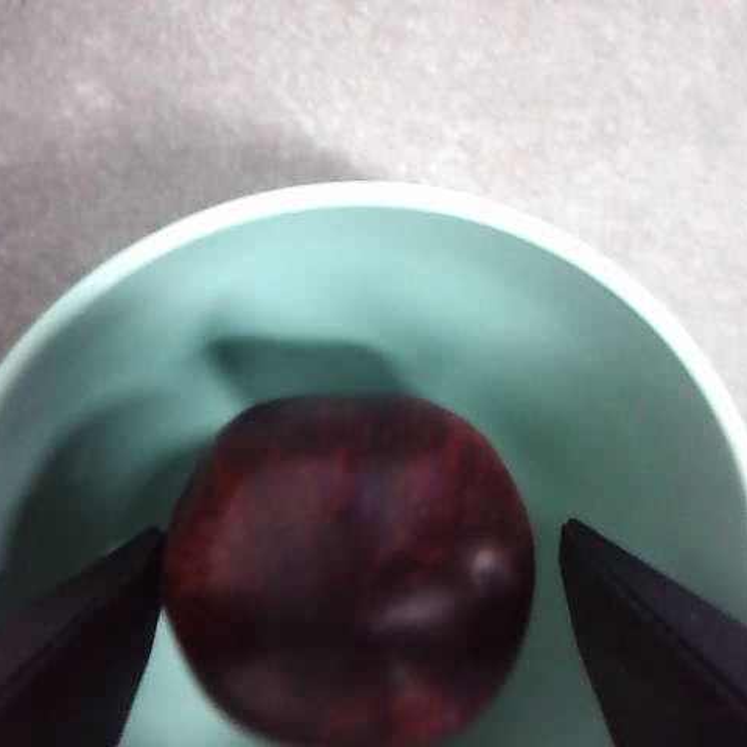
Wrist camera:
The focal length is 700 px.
**Question:** How far must the arm move sideways so the gripper is aligned with the plum at 347,576? Tell me briefly.
**Answer:** From here, 0.3 cm to the left.

**Question:** How far off is the plum at 347,576 from whoever took this picture? Tell me briefly.
**Answer:** Looks like 9.4 cm.

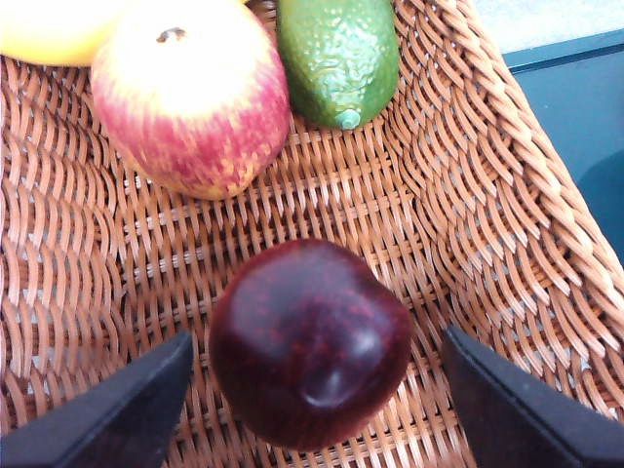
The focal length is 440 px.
**Question:** How far must the arm move sideways so the gripper is aligned with the plum at 310,343? Tell me briefly.
**Answer:** From here, 0.3 cm to the left.

**Question:** How far off is the red-yellow fruit at 190,97 from whoever took this picture? Tell me briefly.
**Answer:** Looks like 14.2 cm.

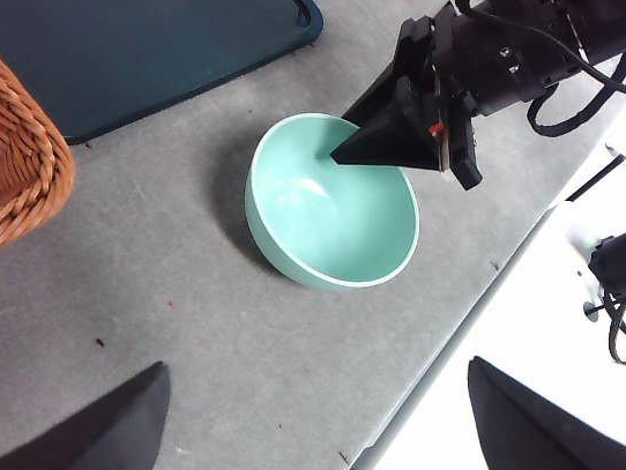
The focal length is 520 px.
**Question:** How far must the arm move sideways so the gripper is aligned with the dark blue tray at 140,34? Tell me briefly.
**Answer:** From here, 12.6 cm to the left.

**Question:** How far off is the dark blue tray at 140,34 from whoever took this picture? Tell me briefly.
**Answer:** Looks like 36.6 cm.

